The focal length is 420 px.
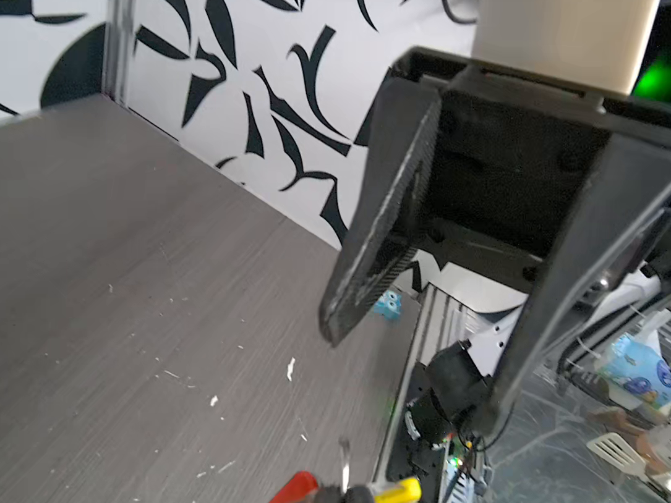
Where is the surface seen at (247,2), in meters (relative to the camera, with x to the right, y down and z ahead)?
(-0.145, -0.384, 0.713)

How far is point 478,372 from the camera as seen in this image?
46.7 cm

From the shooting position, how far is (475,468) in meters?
0.553

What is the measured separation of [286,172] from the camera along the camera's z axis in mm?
832

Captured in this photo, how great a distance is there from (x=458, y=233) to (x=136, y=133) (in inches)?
30.12

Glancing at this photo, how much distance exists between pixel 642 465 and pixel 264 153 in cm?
84.6

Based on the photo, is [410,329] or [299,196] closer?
[410,329]

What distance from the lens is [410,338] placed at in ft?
2.281

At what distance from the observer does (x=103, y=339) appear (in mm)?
473

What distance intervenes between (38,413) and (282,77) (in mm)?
592

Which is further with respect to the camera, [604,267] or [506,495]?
[506,495]

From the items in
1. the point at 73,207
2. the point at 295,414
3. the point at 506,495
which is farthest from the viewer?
the point at 73,207

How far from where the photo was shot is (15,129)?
656 mm

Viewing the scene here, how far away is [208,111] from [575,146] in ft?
2.642

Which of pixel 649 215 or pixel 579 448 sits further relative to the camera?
pixel 579 448

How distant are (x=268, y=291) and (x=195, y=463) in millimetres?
264

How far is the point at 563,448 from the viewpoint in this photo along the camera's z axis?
653 millimetres

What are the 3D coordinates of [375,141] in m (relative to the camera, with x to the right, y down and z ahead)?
(0.012, -0.031, 0.128)

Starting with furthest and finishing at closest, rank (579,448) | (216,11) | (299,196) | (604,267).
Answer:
(299,196) → (216,11) → (579,448) → (604,267)

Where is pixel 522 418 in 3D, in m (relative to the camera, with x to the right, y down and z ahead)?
(0.309, 0.258, 0.665)

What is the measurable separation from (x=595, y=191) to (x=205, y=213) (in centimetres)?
66.0

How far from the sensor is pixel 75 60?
754mm

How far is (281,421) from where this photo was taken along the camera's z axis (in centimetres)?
49.3
